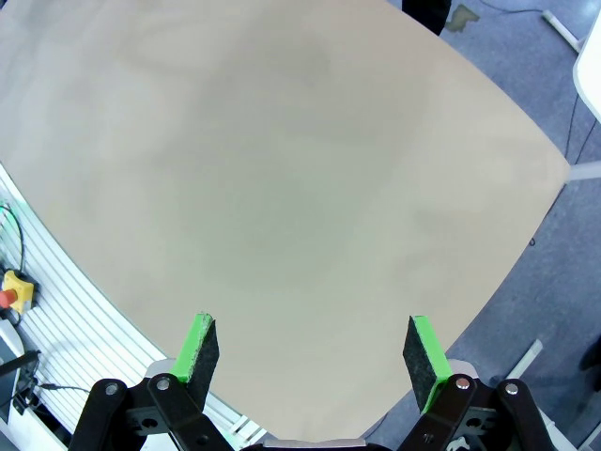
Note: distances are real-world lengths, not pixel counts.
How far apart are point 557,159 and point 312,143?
0.366m

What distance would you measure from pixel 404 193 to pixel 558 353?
1.554 metres

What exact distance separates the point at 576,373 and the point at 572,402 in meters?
0.200

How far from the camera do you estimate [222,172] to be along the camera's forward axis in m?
0.433

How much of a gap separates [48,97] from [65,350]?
0.565m

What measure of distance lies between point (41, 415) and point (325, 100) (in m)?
1.071

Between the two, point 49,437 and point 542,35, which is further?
point 542,35

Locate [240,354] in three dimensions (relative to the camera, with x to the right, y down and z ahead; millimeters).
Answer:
(-85, 166, 446)

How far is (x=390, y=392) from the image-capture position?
43.6 cm

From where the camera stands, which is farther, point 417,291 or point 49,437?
point 49,437

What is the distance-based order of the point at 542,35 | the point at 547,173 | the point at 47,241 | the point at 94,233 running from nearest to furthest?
the point at 547,173 < the point at 94,233 < the point at 47,241 < the point at 542,35

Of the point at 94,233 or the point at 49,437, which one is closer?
the point at 94,233

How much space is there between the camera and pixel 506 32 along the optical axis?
1.182 m

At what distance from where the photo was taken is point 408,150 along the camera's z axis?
0.415 meters

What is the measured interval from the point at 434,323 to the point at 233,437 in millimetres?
474

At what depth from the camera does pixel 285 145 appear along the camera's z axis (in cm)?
42.5

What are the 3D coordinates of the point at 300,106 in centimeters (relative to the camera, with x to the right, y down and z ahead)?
(-0.2, -16.5, 42.1)

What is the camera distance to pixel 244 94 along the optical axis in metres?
0.425

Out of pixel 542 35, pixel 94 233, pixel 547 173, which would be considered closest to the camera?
pixel 547 173

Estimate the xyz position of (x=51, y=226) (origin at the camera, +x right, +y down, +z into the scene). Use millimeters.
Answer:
(-419, -12, 460)

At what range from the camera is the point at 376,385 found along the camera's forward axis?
17.17 inches

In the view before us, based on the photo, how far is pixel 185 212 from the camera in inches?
17.33

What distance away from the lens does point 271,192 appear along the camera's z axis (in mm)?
430
